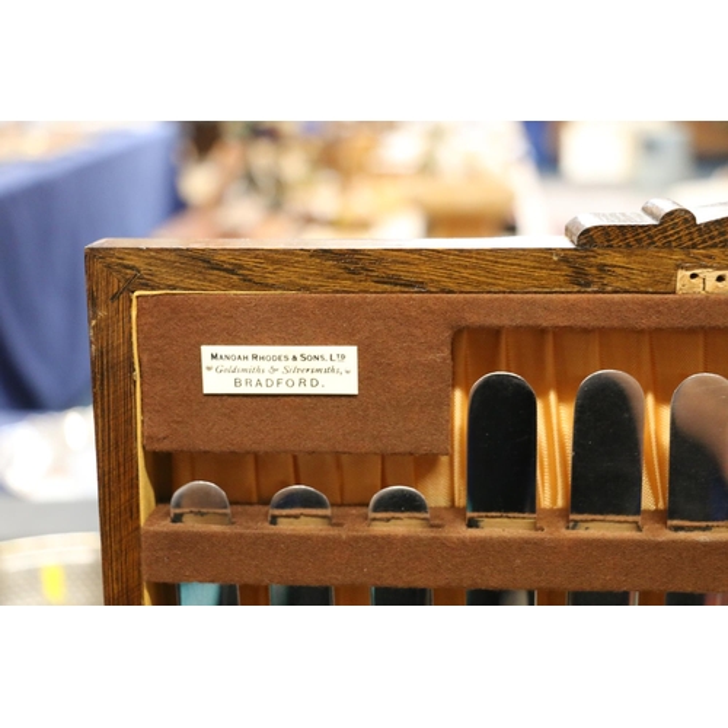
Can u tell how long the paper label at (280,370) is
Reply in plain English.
Approximately 4.5 cm.
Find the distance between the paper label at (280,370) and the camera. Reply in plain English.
The camera is 40.1 cm from the paper label at (280,370).
